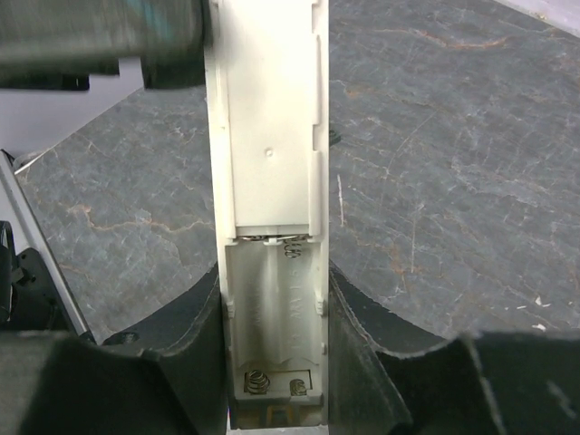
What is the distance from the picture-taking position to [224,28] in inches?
3.59

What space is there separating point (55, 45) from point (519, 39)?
616 millimetres

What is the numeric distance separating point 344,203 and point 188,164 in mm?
218

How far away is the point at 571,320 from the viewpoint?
1.190 feet

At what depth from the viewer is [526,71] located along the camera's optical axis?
1.668 feet

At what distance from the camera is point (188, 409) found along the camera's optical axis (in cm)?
7.1

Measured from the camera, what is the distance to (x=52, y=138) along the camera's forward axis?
1.979ft

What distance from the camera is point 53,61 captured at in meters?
0.083

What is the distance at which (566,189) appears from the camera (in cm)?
42.4

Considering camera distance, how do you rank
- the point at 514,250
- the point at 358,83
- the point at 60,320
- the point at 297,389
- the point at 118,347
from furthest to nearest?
1. the point at 358,83
2. the point at 60,320
3. the point at 514,250
4. the point at 297,389
5. the point at 118,347

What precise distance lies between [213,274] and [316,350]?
38 millimetres

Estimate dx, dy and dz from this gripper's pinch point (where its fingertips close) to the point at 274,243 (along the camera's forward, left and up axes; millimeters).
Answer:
(-46, -1, 11)

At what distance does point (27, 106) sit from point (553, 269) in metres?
0.718

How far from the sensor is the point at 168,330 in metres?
0.078

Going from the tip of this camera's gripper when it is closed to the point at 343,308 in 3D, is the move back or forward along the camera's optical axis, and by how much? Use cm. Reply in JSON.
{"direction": "back", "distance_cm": 5.6}

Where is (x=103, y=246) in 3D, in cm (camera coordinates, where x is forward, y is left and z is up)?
(48.1, 23.3, -3.6)

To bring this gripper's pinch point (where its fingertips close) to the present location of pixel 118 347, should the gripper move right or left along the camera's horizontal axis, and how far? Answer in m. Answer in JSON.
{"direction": "left", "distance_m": 0.024}

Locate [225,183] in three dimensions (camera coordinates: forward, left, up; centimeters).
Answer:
(9.8, 1.6, 0.9)

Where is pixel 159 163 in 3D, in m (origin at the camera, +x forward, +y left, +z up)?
(0.531, 0.178, 0.074)

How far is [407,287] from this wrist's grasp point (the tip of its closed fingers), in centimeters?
28.5

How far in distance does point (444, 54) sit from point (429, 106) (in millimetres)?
98

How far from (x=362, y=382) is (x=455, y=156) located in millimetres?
448

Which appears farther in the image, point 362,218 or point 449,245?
point 362,218

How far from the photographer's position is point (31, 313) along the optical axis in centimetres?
40.7

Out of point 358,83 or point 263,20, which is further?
point 358,83

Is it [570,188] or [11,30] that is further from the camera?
[570,188]

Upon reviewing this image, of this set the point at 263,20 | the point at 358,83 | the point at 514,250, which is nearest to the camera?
the point at 263,20
